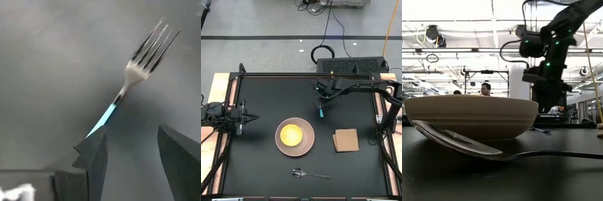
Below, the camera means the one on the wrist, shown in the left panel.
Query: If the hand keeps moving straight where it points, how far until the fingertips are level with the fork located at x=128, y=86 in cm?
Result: 6 centimetres.
